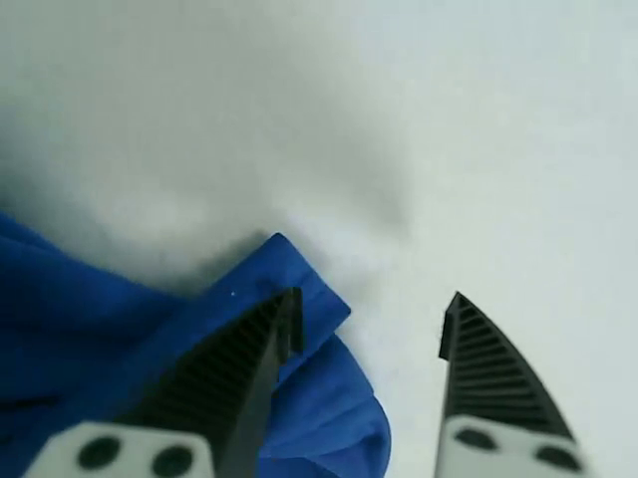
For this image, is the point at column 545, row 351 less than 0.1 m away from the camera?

No.

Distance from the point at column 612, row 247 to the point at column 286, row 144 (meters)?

0.111 m.

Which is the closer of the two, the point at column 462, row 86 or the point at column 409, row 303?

The point at column 462, row 86.

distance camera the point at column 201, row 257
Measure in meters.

0.148 m.

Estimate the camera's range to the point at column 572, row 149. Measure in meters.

0.138 m.

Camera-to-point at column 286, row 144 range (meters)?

0.137 m.

